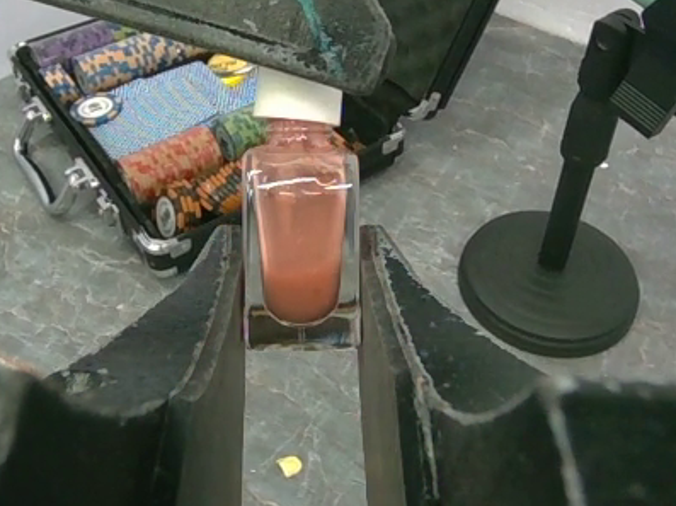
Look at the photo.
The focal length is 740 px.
How much is the width of the small polish bottle at (300, 171) (m)? Leave out the unit. Answer: 0.019
I'm curious how long the small polish bottle at (300, 171) is. Give it in m. Leave out the unit. Answer: 0.045
whats closer to the camera the small polish bottle at (300, 171) or the black round-based stand at (561, 312) Answer: small polish bottle
how far between the white cap at (300, 99) and the black round-based stand at (561, 312)
Give it in m. Leave out the unit. Answer: 0.354
